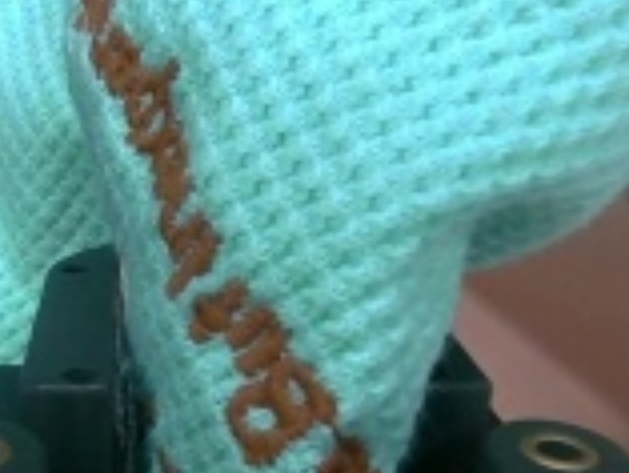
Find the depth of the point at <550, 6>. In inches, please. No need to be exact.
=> 3
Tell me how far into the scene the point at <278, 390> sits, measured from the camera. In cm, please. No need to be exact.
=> 7
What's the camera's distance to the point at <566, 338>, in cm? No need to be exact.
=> 23
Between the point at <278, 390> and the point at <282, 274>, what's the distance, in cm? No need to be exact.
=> 1
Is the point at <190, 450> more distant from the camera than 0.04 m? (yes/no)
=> Yes
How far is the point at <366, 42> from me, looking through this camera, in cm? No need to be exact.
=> 7
